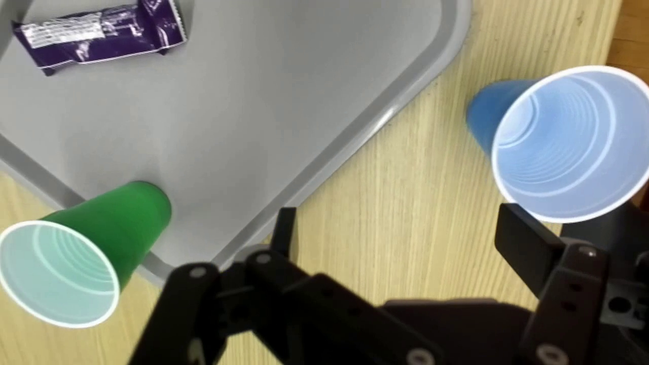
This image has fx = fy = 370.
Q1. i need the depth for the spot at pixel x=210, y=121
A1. about 0.345 metres

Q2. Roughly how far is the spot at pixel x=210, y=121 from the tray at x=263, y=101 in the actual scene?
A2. about 0.055 metres

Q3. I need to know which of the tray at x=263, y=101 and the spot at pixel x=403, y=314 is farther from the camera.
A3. the tray at x=263, y=101

